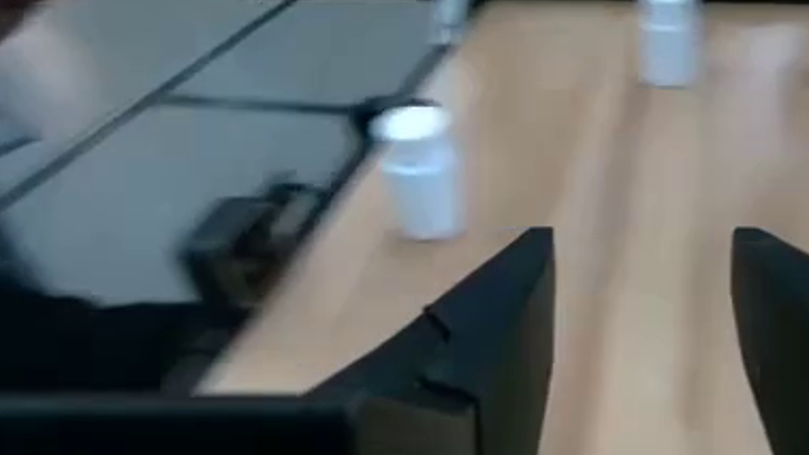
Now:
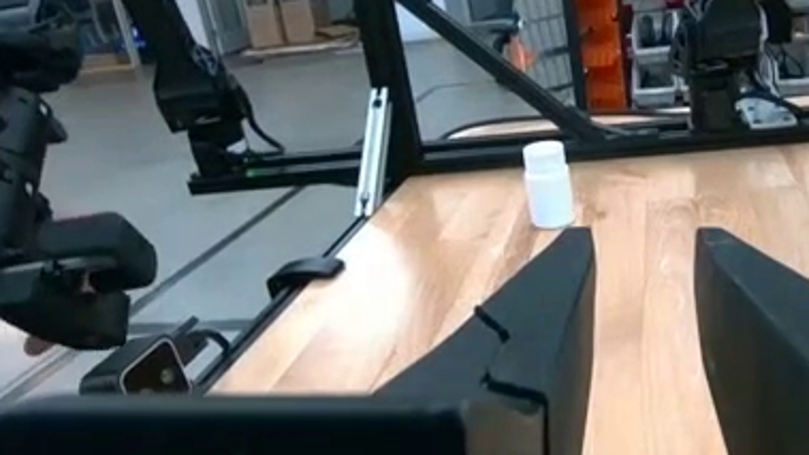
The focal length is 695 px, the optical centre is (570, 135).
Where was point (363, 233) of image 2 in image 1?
[451, 68]
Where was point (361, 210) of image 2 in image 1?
[443, 37]
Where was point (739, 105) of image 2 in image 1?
out of view
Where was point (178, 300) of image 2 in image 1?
[221, 75]
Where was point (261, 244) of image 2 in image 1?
[300, 26]
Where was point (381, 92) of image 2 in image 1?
out of view
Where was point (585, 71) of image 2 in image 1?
out of view
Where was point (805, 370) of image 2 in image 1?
on the gripper
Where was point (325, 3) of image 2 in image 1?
out of view
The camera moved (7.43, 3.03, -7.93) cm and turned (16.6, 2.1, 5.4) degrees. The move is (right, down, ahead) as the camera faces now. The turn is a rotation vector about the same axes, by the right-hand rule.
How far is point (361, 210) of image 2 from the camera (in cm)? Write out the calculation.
In image 1: (443, 37)
Lens distortion: small
Corrected for the turn = (443, 37) rotated by (-16.6, -2.1, -5.4) degrees = (417, 253)
Shift in x = 417 - 361 = 56 px
Pixels from centre = 417 - 570 = -153 px
Depth = (focal length · move right - pixels from centre · move ahead) / shift = (695 · 7.43 - (-153) · (-7.93)) / 56 = (5163.85 - 1213.29) / 56 = 3950.56 / 56 = 70.5 cm
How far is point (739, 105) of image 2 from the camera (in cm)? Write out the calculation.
In image 1: out of view, so can't triangulate
Depth by eye ≈ 76.9 cm
